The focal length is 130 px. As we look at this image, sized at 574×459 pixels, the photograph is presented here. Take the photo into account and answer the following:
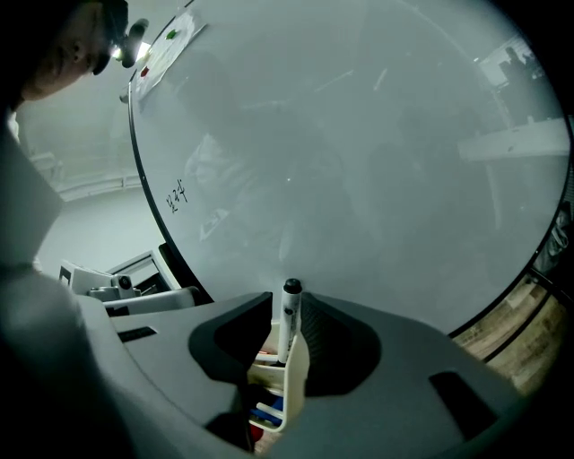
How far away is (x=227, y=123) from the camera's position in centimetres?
9.3

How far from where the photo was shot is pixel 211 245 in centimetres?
13.4

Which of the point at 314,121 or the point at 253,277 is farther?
the point at 253,277

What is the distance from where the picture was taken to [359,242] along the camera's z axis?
9.1 cm

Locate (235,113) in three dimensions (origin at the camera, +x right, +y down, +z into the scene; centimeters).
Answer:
(-4.3, -9.4, 8.9)

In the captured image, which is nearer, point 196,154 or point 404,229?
point 404,229

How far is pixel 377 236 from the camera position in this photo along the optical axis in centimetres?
8.6

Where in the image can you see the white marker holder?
(293,383)

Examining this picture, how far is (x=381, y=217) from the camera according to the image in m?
0.082

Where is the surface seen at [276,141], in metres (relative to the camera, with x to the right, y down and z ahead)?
(-0.007, -0.061, 0.087)

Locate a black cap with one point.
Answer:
(292, 286)

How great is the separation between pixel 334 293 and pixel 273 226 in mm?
85

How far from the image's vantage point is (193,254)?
0.150 metres

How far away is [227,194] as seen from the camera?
0.111 meters

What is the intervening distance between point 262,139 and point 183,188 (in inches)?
4.18

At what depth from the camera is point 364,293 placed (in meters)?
0.101

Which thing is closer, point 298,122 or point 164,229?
point 298,122

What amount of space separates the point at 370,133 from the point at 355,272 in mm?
101

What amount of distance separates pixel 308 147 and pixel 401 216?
0.261 ft
